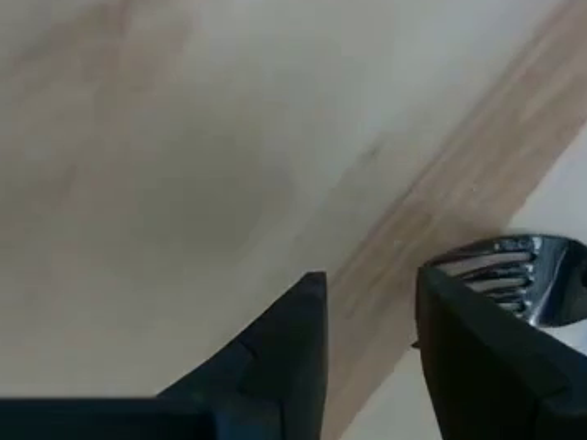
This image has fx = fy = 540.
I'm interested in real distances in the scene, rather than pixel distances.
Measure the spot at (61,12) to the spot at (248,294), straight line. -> 6.8 cm
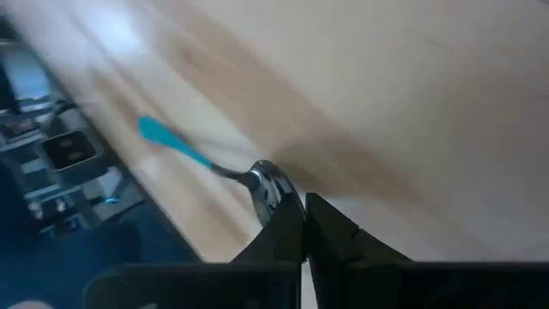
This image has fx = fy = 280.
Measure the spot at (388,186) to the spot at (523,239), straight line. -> 3.5 cm
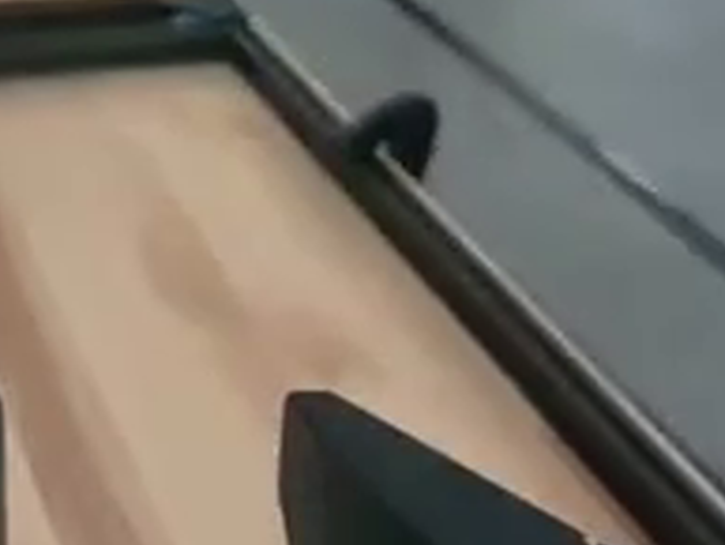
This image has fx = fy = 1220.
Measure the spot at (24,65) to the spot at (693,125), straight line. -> 239.4 cm
